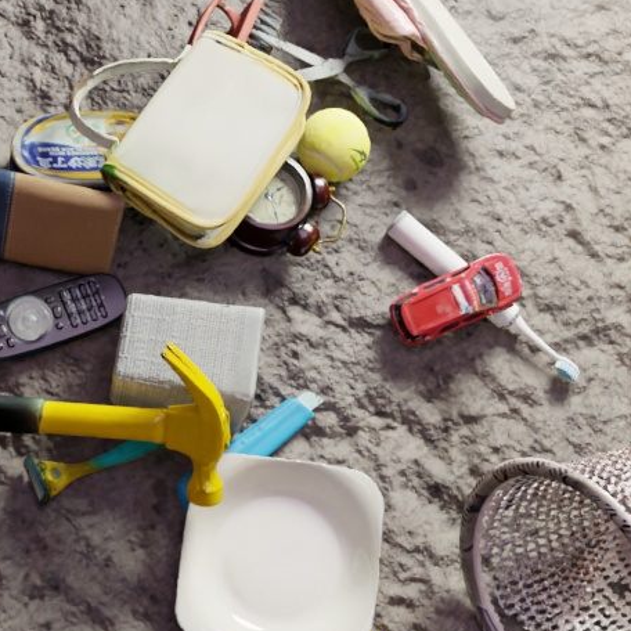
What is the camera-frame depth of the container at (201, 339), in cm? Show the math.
Opposite edges: (117, 345), (259, 369)
Physical span parallel to the image plane ≈ 11.9 cm
Span in pixels = √((259 - 117)² + (369 - 345)²) = 144 px
Focal length ≈ 1270 px
Depth = focal length · physical span / span in pixels = 1270 · 11.9 / 144 = 105.0 cm
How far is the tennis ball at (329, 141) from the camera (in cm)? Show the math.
Opposite edges: (333, 107), (333, 183)
Physical span parallel to the image plane ≈ 6.8 cm
Span in pixels = 183 - 107 = 76 px
Depth = focal length · physical span / span in pixels = 1270 · 6.8 / 76 = 113.6 cm
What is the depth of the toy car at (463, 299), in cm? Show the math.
Opposite edges: (392, 326), (518, 271)
Physical span parallel to the image plane ≈ 12.2 cm
Span in pixels = √((518 - 392)² + (326 - 271)²) = 137 px
Depth = focal length · physical span / span in pixels = 1270 · 12.2 / 137 = 113.1 cm
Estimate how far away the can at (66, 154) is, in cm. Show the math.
Opposite edges: (15, 134), (124, 134)
Physical span parallel to the image plane ≈ 9.5 cm
Span in pixels = 124 - 15 = 109 px
Depth = focal length · physical span / span in pixels = 1270 · 9.5 / 109 = 110.7 cm
